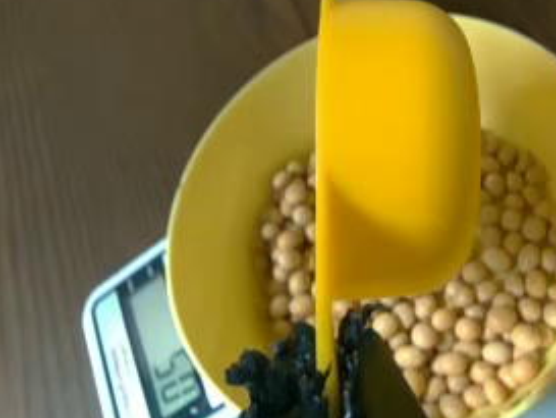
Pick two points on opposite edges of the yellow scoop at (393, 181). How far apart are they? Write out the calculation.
Actual size ~ 2.9 cm
Opposite edges: (315, 181), (476, 183)
Size in the image = sqrt((476 - 315)**2 + (183 - 181)**2) = 161 px
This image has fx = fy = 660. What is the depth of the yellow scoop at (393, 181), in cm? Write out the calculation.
Depth = focal length * actual size / size in the image = 660 * 2.9 / 161 = 11.9 cm
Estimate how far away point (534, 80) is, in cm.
17.7
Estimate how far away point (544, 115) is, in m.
0.180
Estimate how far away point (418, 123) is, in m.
0.112
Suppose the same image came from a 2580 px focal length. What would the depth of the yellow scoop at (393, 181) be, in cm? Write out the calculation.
Depth = focal length * actual size / size in the image = 2580 * 2.9 / 161 = 46.5 cm
